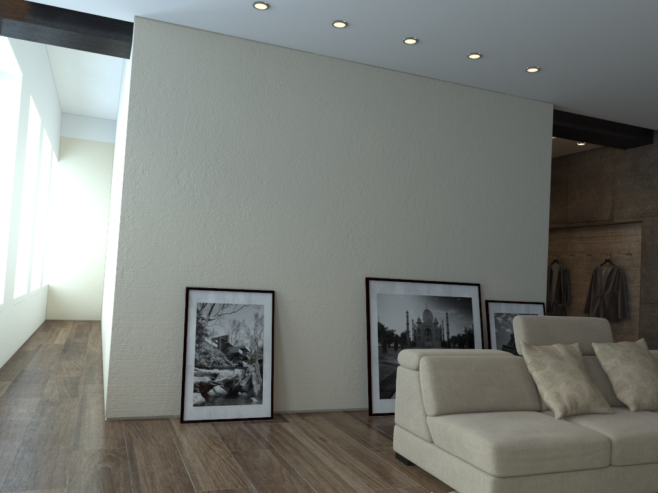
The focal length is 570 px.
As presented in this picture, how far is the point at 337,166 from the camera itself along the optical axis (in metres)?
4.85

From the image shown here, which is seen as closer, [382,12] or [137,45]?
[382,12]

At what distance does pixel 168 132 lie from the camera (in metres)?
4.34

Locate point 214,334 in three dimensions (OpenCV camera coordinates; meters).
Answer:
(-0.87, 0.67, 4.36)

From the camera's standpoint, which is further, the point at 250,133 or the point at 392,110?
the point at 392,110

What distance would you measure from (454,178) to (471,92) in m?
0.86

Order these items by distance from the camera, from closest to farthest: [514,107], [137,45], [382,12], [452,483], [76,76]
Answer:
[452,483] → [382,12] → [137,45] → [514,107] → [76,76]

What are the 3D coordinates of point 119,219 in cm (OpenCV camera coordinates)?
(-156, -20, 424)

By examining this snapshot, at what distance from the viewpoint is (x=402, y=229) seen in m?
5.08

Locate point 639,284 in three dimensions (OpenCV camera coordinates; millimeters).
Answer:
(3727, 452, 6851)

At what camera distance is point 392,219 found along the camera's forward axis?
504 cm

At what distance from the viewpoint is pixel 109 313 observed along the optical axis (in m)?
5.13

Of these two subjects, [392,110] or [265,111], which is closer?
[265,111]

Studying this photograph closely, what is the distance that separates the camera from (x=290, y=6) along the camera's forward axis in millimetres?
3976

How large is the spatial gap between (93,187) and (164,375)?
7841mm

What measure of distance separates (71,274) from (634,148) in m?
9.64

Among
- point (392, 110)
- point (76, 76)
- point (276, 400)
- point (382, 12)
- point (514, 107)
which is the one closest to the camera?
point (382, 12)

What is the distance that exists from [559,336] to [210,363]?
8.19ft

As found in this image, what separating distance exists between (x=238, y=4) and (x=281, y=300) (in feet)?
7.37

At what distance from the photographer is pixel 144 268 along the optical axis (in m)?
4.25

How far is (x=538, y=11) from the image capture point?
3.85 metres

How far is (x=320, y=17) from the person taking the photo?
13.5 feet

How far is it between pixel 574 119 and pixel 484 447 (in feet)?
15.2
